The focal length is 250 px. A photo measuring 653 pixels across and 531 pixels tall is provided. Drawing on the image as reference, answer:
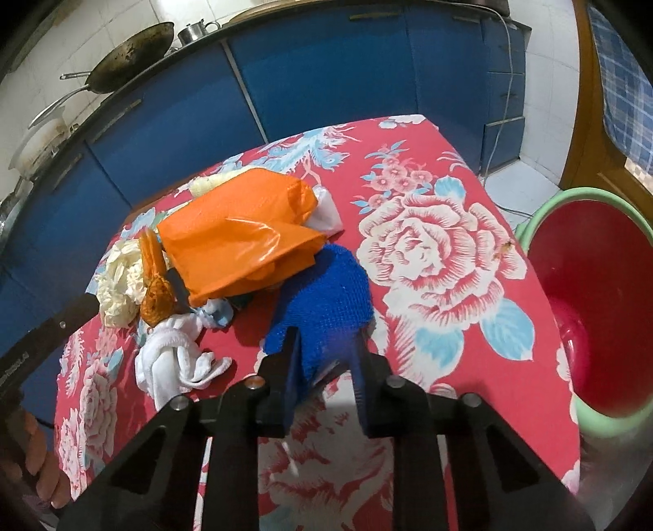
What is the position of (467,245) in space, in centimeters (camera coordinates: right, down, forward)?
(9.5, -1.7, 14.8)

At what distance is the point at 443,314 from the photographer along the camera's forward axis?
12.8 centimetres

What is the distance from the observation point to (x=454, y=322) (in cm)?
12.3

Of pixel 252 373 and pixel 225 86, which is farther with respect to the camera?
pixel 225 86

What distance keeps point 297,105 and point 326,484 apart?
0.652m

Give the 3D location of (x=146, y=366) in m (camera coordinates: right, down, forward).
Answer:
(-0.101, 0.054, 0.108)

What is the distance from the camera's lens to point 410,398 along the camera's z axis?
0.069m

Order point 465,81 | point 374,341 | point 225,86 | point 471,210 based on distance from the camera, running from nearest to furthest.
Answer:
point 374,341, point 471,210, point 225,86, point 465,81

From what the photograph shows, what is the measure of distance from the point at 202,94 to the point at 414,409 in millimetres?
610

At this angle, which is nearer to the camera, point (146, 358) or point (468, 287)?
point (146, 358)

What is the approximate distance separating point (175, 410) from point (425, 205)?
0.198 meters

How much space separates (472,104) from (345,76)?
0.543m

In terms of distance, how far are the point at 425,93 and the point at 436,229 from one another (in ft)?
2.304

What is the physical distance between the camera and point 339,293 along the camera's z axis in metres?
0.129

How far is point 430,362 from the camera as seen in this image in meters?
0.115

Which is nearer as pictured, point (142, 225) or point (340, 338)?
point (340, 338)

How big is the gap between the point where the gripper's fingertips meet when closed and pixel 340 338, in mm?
15

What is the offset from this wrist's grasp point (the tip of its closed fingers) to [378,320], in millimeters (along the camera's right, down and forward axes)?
(29, -8, 8)

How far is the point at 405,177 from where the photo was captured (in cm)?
20.7

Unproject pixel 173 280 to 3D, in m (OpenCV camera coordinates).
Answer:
(-0.104, 0.006, 0.150)

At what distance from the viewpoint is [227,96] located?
0.424m

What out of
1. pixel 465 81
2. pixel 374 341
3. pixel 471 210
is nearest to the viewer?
pixel 374 341

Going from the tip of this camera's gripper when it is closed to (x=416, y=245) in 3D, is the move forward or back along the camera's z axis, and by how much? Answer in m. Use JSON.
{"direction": "forward", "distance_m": 0.031}

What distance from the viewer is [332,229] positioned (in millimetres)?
178

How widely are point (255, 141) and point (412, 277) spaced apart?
1.780 feet

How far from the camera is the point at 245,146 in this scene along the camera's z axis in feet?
1.732

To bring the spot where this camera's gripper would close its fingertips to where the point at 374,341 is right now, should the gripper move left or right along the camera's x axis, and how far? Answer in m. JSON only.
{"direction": "right", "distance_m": 0.026}
